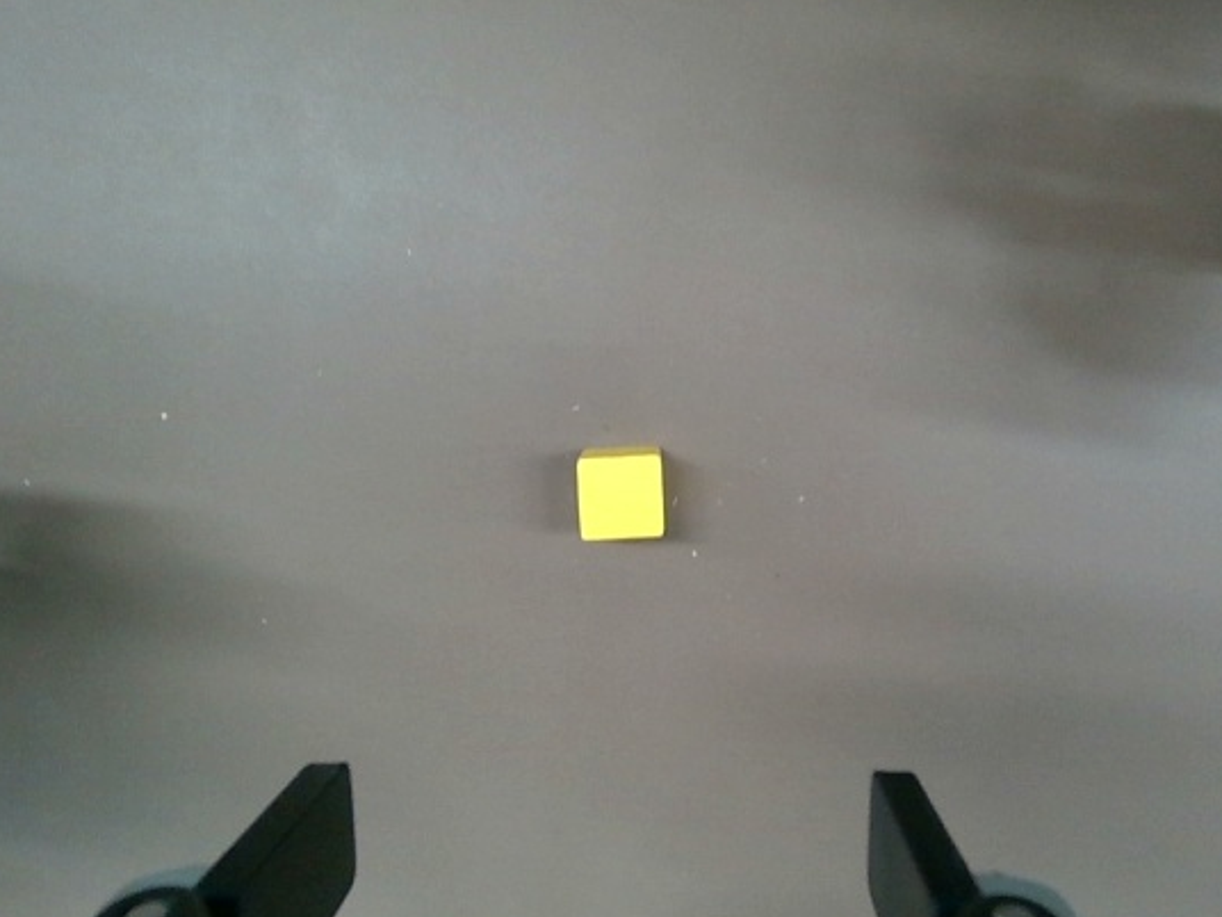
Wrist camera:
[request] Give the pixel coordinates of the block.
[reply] column 623, row 493
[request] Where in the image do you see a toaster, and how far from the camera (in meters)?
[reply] I'd need a view that shows the toaster, and this one doesn't.
